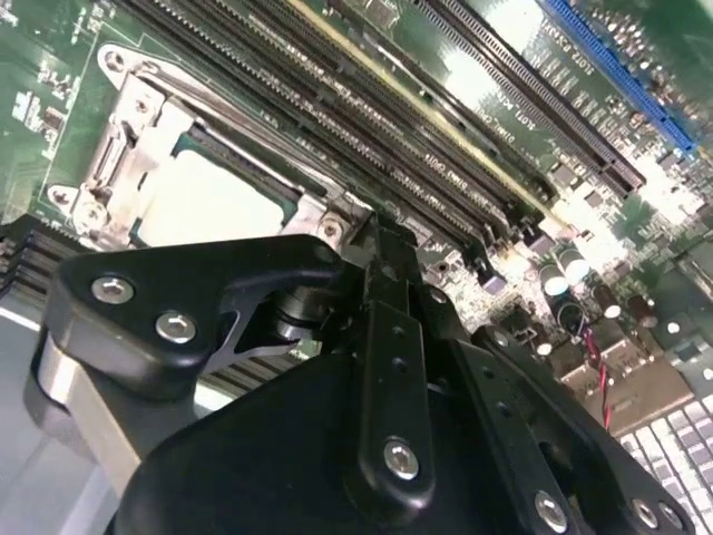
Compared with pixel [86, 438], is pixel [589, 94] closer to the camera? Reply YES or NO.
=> NO.
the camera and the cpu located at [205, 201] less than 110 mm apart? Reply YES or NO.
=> NO.
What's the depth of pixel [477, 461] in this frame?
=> 77 mm.
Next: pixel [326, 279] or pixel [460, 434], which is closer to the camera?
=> Pixel [460, 434].
